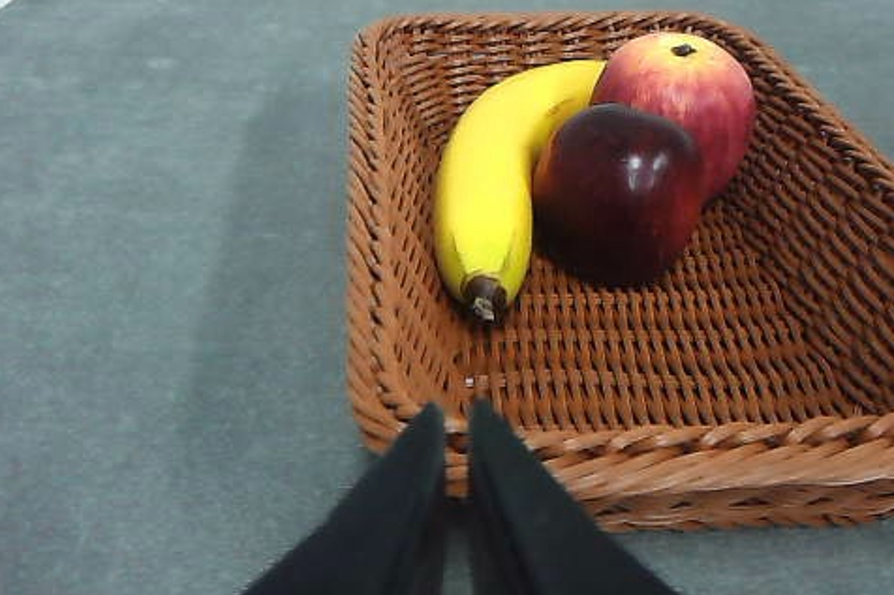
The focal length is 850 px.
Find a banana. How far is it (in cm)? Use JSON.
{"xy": [491, 184], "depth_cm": 31.5}
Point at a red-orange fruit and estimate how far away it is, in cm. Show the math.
Position in the image: (684, 89)
Edges: (625, 44), (745, 153)
Size in the image = sqrt((745 - 625)^2 + (153 - 44)^2) = 162 px
Real size: about 6.7 cm
Distance = focal length * real size / size in the image = 850 * 6.7 / 162 = 35.2 cm
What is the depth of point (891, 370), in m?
0.27
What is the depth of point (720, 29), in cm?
42.1
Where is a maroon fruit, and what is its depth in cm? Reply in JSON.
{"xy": [622, 188], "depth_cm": 29.9}
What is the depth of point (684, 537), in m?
0.24
